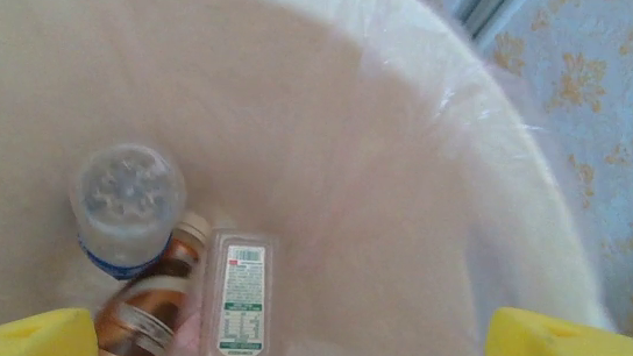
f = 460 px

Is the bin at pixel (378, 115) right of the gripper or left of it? right
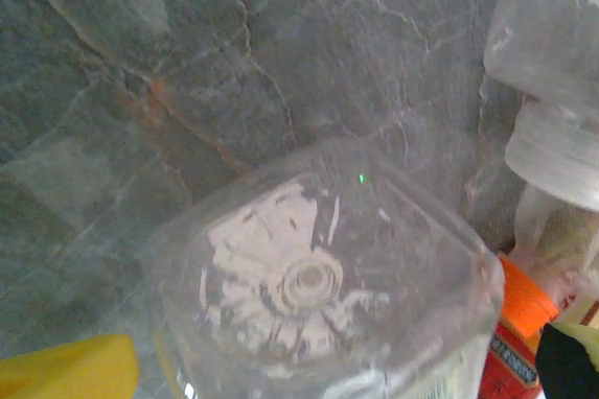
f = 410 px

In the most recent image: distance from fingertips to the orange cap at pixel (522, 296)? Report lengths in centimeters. roughly 9.5 centimetres
